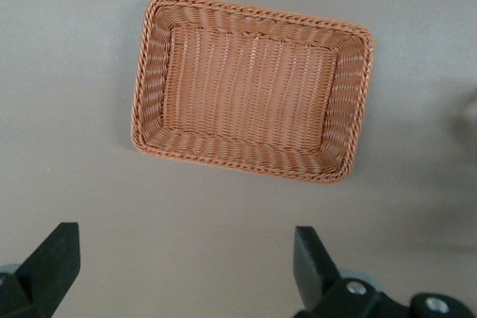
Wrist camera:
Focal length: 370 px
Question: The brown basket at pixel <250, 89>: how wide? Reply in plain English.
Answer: The width across the brown basket at pixel <250, 89> works out to 34.1 cm.

